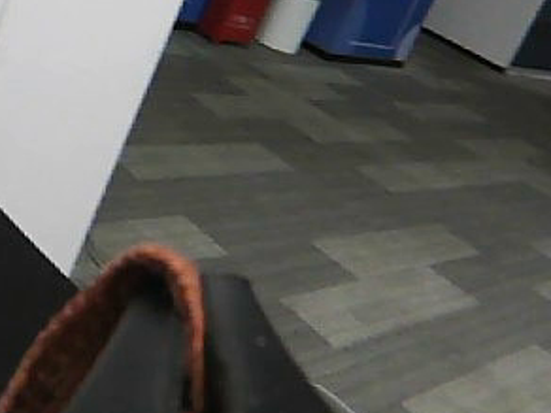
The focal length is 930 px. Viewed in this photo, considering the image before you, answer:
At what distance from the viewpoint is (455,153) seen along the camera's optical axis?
517.5 cm

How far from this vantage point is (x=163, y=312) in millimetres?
106

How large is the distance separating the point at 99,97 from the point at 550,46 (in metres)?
6.406

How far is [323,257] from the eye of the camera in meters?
3.353

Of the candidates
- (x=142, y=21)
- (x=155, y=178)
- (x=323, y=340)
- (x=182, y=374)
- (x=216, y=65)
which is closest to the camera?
(x=182, y=374)

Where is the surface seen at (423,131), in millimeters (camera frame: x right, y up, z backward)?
(825, 427, -5303)

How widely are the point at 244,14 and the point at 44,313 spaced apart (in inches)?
175.75

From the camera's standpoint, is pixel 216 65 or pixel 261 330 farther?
pixel 216 65

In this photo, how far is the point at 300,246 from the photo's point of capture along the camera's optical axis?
11.005 ft

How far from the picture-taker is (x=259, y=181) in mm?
3731

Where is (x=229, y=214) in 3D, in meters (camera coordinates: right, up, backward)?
(-0.166, -0.027, -3.356)

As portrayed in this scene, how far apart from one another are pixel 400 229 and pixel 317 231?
1.608 feet

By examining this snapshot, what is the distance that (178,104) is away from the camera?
4.158 metres

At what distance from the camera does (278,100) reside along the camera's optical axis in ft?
15.752

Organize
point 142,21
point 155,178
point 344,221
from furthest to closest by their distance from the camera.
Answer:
point 344,221 → point 155,178 → point 142,21

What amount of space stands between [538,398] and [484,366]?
0.586ft

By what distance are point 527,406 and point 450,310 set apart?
469mm

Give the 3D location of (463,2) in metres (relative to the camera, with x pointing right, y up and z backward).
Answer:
(1.467, 1.598, -7.348)

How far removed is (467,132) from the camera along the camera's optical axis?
18.401 feet

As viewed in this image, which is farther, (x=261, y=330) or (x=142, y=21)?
(x=142, y=21)

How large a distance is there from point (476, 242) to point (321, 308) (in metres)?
1.284

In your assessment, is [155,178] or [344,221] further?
[344,221]

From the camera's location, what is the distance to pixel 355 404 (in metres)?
2.624
